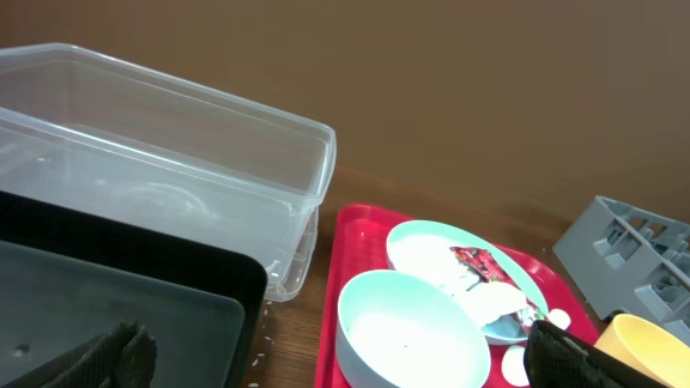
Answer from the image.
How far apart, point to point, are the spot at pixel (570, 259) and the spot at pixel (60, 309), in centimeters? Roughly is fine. It comes to 60 centimeters.
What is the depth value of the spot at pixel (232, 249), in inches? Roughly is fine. Estimated at 12 inches.
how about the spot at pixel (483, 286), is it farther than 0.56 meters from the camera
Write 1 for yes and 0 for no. 0
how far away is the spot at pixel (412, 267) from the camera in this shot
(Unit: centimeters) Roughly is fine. Roughly 43 centimeters from the viewpoint.
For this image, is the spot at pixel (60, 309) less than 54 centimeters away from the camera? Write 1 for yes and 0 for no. 1
